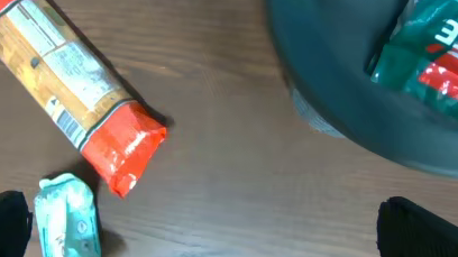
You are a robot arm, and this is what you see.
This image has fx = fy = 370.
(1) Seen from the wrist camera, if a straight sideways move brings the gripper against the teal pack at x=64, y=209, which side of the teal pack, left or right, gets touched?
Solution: Right
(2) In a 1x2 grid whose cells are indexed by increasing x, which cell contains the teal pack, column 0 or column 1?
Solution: Column 0
